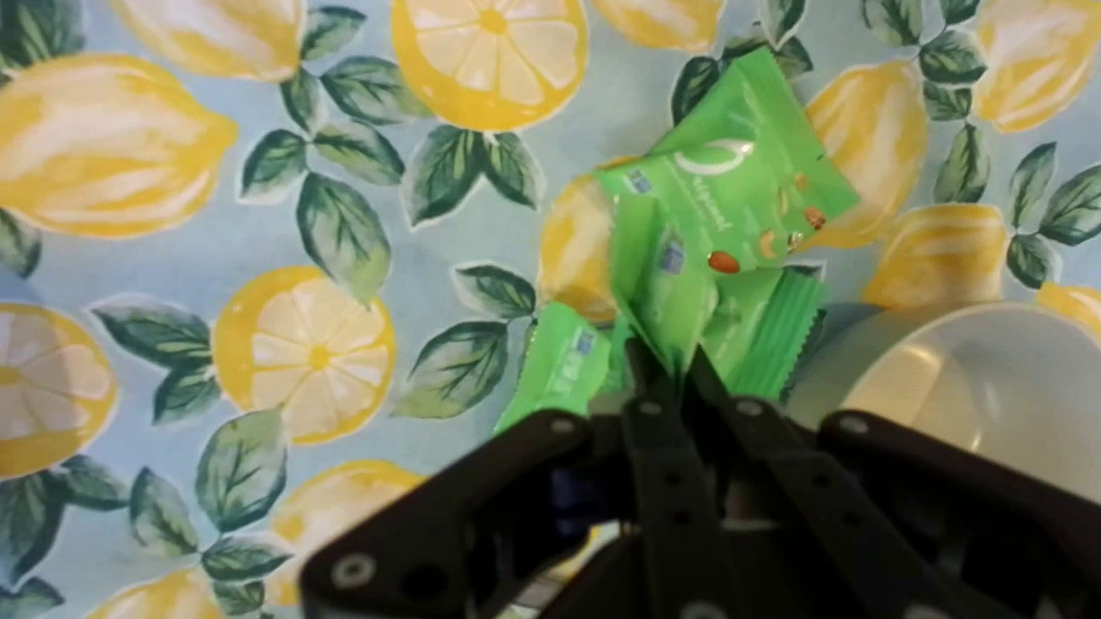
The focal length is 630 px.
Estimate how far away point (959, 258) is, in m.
0.306
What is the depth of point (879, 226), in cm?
29.6
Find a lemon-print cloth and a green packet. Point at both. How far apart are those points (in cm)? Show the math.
Lemon-print cloth: at (304, 209), depth ~ 25.7 cm
Green packet: at (740, 170), depth ~ 25.9 cm
Gap in the image plane ~ 17.9 cm
Depth gap = 25.9 - 25.7 = 0.2 cm
Total distance = sqrt(gap in the image plane**2 + depth gap**2) = sqrt(17.9**2 + 0.2**2) = 17.9 cm
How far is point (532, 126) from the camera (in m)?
0.263
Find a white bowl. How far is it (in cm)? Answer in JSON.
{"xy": [981, 372], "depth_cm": 30.8}
